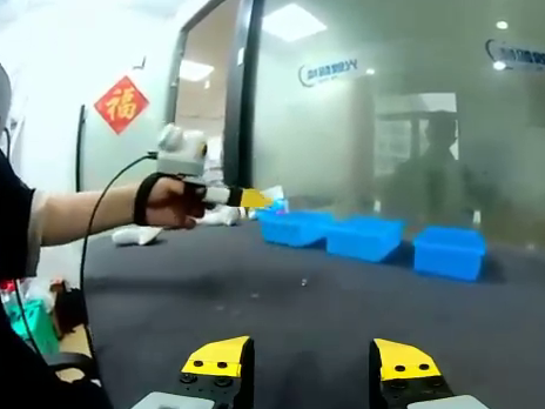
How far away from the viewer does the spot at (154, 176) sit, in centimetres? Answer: 33.5 centimetres.
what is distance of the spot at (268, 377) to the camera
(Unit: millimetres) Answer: 152 millimetres.
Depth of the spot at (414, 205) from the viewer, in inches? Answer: 23.4 inches.
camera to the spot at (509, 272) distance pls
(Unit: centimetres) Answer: 27.0 centimetres.
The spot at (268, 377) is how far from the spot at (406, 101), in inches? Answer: 27.7 inches.
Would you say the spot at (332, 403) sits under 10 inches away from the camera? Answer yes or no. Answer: Yes.
